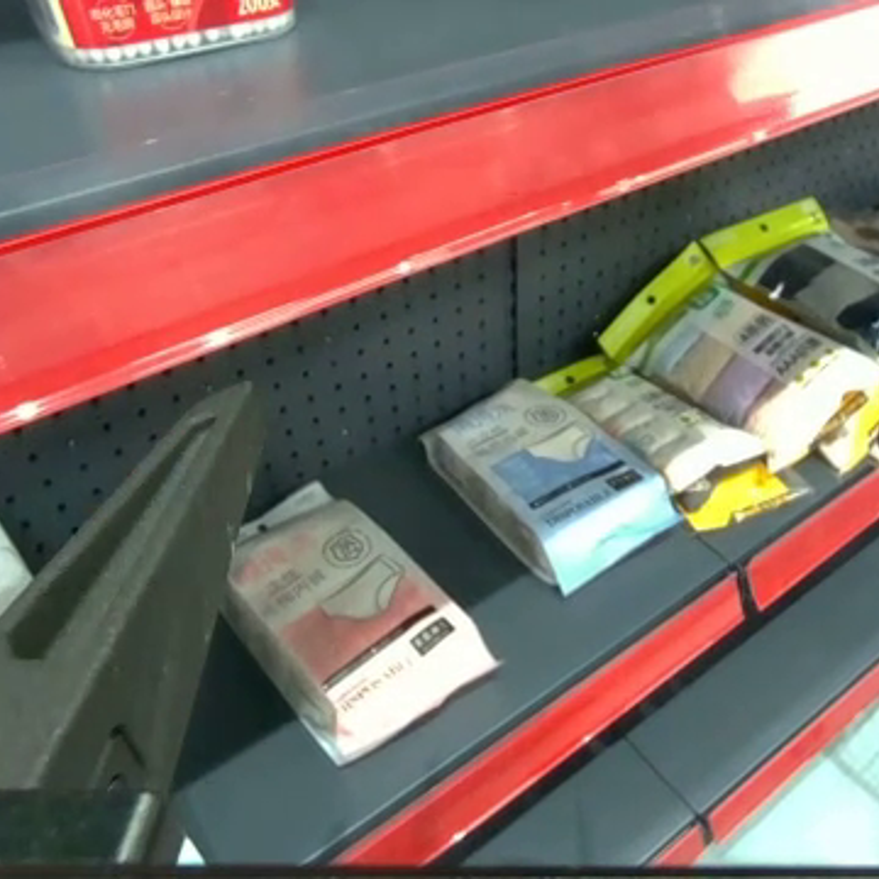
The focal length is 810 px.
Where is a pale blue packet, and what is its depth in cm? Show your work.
Location: (557, 487)
Opposite edges: (496, 533), (600, 429)
Size in pixels = √((600 - 496)² + (533 - 429)²) = 147 px
Real size ≈ 12.8 cm
Distance from the camera = focal length × real size / size in pixels = 810 × 12.8 / 147 = 70.5 cm
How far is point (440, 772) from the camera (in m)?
0.54
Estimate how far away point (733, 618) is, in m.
0.65
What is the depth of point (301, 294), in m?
0.23
